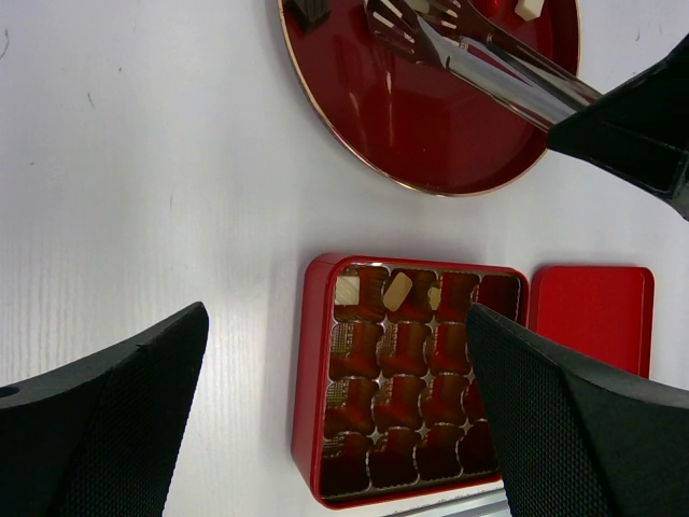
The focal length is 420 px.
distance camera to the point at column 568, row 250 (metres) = 0.451
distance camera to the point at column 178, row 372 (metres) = 0.121
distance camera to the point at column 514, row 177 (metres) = 0.385
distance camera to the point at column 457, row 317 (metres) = 0.377
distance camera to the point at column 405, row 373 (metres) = 0.358
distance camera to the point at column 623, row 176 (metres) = 0.226
